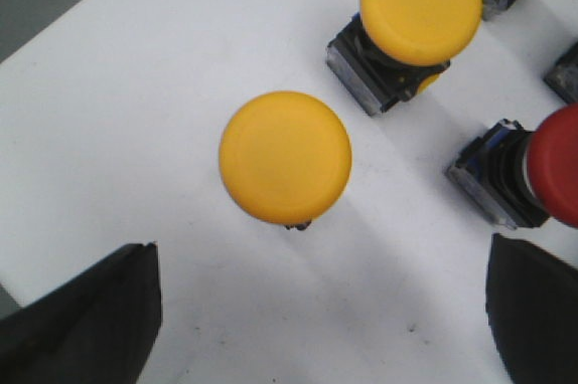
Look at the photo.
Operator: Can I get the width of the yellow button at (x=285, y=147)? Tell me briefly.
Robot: 3.7 centimeters, roughly.
